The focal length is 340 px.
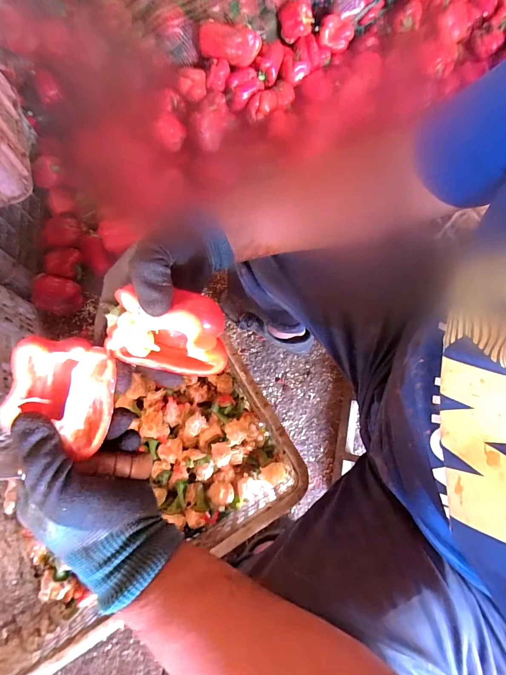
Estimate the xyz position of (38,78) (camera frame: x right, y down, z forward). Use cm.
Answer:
(-61.6, -75.1, 96.9)

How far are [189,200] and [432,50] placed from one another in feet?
3.010

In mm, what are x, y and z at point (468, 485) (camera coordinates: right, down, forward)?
(132, 90, 203)

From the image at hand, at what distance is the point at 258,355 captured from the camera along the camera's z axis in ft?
2.784

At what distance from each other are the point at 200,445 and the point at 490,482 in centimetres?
54.4

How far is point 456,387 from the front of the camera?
0.225 metres

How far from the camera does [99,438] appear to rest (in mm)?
282

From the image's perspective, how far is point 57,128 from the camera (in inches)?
42.62

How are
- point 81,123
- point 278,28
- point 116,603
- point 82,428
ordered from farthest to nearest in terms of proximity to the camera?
point 81,123, point 278,28, point 82,428, point 116,603

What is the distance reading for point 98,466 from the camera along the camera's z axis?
29.1 centimetres

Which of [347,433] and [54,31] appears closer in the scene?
[347,433]

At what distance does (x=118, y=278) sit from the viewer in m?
0.277

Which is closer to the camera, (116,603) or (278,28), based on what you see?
(116,603)

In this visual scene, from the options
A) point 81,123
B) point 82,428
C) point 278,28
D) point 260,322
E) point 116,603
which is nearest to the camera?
point 116,603

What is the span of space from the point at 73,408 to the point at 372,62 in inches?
50.90

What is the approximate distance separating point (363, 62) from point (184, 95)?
1.900ft

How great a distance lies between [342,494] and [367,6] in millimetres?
1389

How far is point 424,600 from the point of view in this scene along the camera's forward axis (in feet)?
0.981

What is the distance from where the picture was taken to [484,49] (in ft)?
3.406

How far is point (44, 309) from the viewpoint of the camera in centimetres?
86.4

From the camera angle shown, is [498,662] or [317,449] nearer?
[498,662]

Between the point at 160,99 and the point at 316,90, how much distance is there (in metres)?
0.461

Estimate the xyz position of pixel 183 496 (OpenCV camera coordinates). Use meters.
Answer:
(-0.127, 0.296, 0.644)
